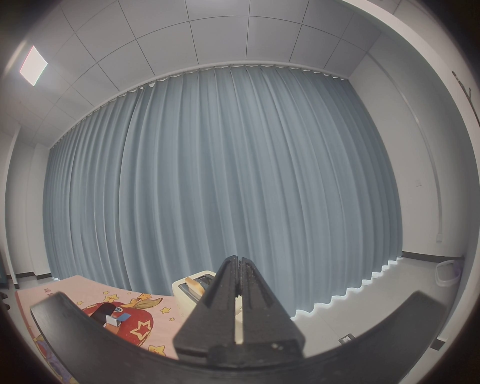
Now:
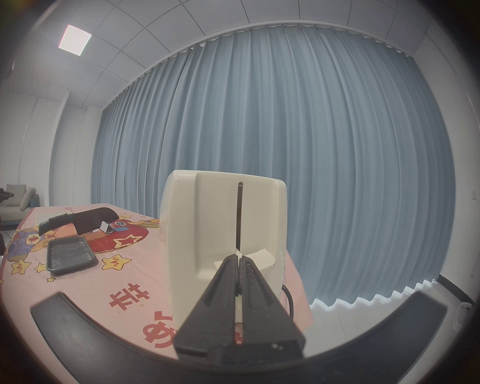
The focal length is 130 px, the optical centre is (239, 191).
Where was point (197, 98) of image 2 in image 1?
[150, 147]
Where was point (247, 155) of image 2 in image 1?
[207, 206]
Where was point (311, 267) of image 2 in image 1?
[283, 287]
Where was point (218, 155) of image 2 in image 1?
[179, 210]
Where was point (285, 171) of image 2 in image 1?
[243, 215]
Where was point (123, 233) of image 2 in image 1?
[131, 321]
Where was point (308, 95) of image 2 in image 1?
[255, 142]
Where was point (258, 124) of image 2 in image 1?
[213, 174]
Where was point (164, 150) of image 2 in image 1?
[122, 206]
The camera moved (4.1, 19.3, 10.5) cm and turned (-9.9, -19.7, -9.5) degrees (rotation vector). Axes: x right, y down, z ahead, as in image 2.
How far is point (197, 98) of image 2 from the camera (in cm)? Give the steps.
Same point in image 1: (150, 147)
Lens distortion: too large to triangulate
Depth by eye ~ 108.8 cm
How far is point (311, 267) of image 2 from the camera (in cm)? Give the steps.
Same point in image 1: (283, 287)
Lens distortion: too large to triangulate
Depth by eye ~ 80.8 cm
